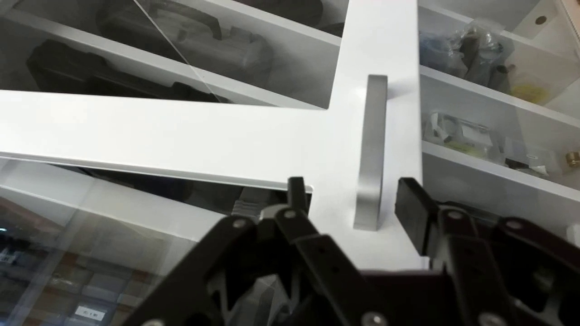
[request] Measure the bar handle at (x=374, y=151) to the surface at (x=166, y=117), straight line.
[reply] about 5.9 inches
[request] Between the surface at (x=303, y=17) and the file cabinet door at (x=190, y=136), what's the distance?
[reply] about 26.8 inches
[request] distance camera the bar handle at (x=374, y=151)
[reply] about 7.1 inches
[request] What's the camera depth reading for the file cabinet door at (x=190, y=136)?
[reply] about 9.0 inches
